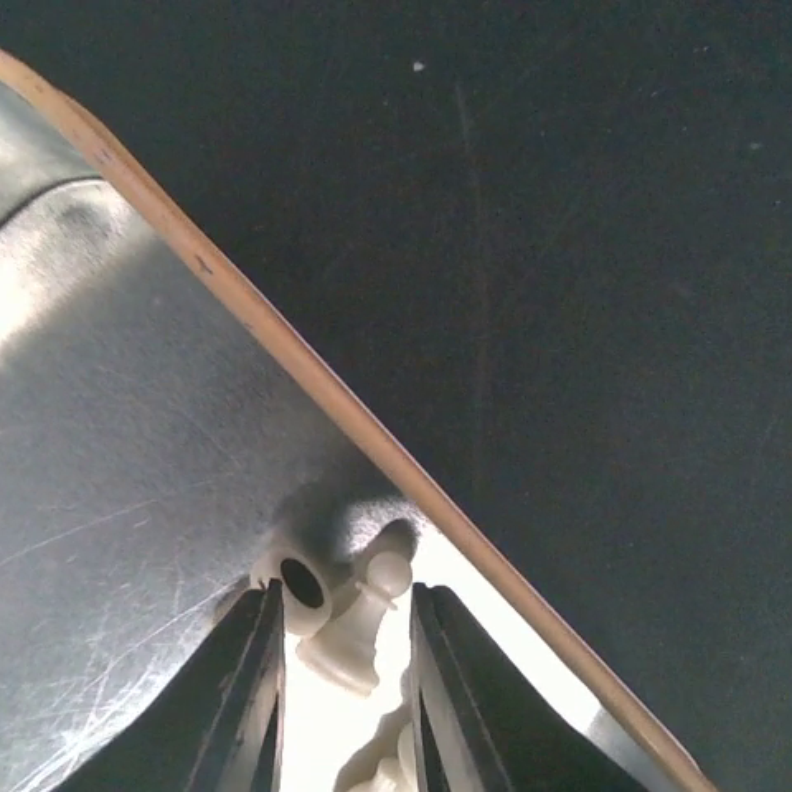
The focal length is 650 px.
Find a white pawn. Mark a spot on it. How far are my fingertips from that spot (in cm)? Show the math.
Where the fingertips would meet: pixel (348, 622), depth ≈ 9.6 cm
White pawn: pixel (342, 650), depth ≈ 10.6 cm
Ahead = object depth - fingertip depth = 10.6 - 9.6 = 1.0 cm
Right of the fingertips ≈ -0.1 cm
Down from the fingertips ≈ 0.9 cm
Distance = sqrt(ahead^2 + right^2 + down^2) = sqrt(1.0^2 + (-0.1)^2 + 0.9^2) = 1.3 cm
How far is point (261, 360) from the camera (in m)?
0.116
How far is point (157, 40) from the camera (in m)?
0.115
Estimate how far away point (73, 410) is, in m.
0.116
